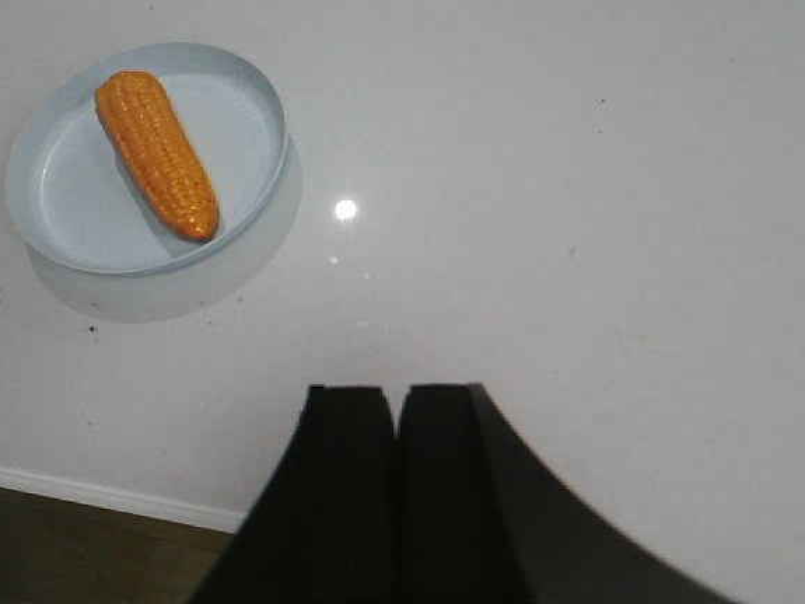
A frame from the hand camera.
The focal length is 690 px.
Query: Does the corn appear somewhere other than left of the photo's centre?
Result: No
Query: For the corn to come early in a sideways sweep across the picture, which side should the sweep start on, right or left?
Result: Left
